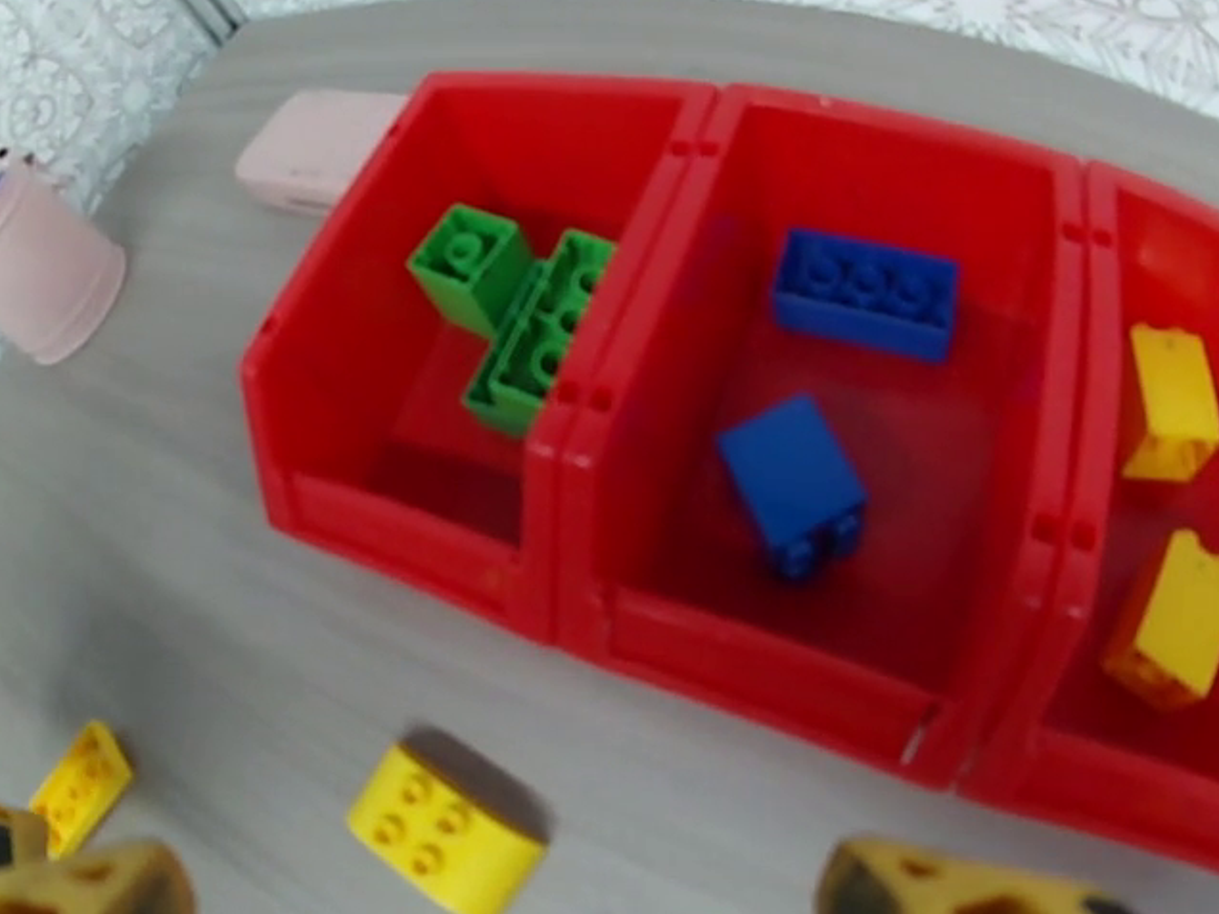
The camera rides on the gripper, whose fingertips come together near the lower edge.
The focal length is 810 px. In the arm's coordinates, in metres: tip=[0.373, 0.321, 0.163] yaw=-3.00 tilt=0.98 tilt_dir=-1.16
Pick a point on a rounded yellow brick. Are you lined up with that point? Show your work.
Rounded yellow brick: at (447, 832)
Going straight down, the gripper lands at: (706, 867)
Error right in the image ~ -0.074 m
Error up in the image ~ 0.013 m
Image right, in the arm's axes = (cos(yaw), sin(yaw)) = (cos(-3.00), sin(-3.00)) = (-0.990, -0.141)
Image up, in the arm's axes = (-sin(yaw), cos(yaw)) = (0.141, -0.990)
Move = error right * image right + error up * image up = -0.074 * (-0.990, -0.141) + 0.013 * (0.141, -0.990) = (0.075, -0.002) m
Target = tip + move = (0.373, 0.321) + (0.075, -0.002) = (0.448, 0.319) m
Length of the move = sqrt(0.075**2 + (-0.002)**2) = 0.075 m
Lined up (within 0.02 m)? 0.075 >= 0.02, so no
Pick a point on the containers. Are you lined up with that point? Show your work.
Containers: at (712, 650)
Going straight down, the gripper lands at: (706, 867)
Error right in the image ~ 0.011 m
Error up in the image ~ 0.057 m
Image right, in the arm's axes = (cos(yaw), sin(yaw)) = (cos(-3.00), sin(-3.00)) = (-0.990, -0.141)
Image up, in the arm's axes = (-sin(yaw), cos(yaw)) = (0.141, -0.990)
Move = error right * image right + error up * image up = 0.011 * (-0.990, -0.141) + 0.057 * (0.141, -0.990) = (-0.003, -0.058) m
Target = tip + move = (0.373, 0.321) + (-0.003, -0.058) = (0.370, 0.263) m
Length of the move = sqrt((-0.003)**2 + (-0.058)**2) = 0.058 m
Lined up (within 0.02 m)? 0.058 >= 0.02, so no
